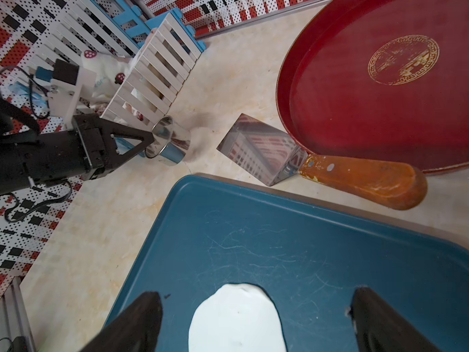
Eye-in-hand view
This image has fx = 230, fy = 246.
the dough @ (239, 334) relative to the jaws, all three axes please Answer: 0.014 meters left / 0.140 meters down / 0.073 meters forward
